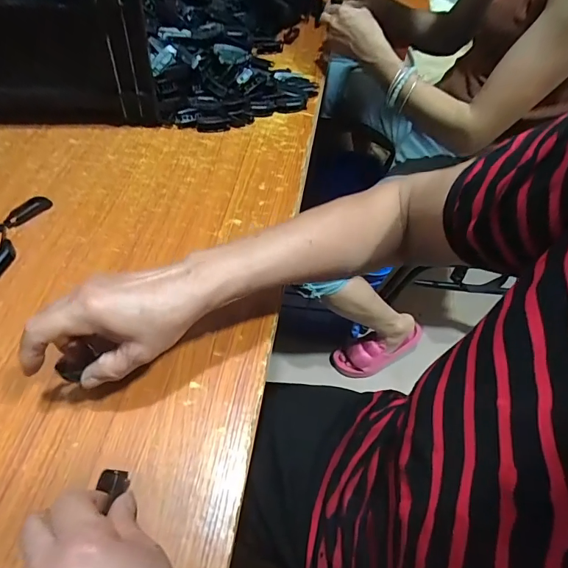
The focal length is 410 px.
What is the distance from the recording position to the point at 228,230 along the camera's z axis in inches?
19.39

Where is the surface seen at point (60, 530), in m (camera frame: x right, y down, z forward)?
(-0.133, 0.146, 0.232)

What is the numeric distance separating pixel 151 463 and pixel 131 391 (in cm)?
6.7

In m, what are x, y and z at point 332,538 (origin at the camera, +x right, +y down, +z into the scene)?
(0.043, 0.230, 0.363)

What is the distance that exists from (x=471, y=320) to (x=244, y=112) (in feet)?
2.91

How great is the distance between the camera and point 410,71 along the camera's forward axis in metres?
0.62

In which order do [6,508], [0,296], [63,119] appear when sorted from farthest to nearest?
1. [63,119]
2. [0,296]
3. [6,508]

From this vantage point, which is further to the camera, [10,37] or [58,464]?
[10,37]

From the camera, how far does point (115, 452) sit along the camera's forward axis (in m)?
0.33

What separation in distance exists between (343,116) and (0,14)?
0.75 metres

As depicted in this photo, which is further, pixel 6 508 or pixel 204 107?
pixel 204 107

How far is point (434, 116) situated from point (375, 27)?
173mm

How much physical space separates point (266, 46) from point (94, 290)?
62.6cm

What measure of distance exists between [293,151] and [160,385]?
0.38 meters

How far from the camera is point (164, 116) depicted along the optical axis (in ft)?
1.92

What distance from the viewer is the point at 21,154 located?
0.54 m

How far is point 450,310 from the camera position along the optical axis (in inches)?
46.05

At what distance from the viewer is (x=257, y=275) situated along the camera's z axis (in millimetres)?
335

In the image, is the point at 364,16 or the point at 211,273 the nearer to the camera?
the point at 211,273

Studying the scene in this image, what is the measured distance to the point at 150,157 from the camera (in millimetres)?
555

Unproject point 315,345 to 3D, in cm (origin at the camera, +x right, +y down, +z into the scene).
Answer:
(8.1, 16.2, 107.0)

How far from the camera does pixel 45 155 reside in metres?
0.54

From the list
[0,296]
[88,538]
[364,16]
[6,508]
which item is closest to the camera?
[88,538]
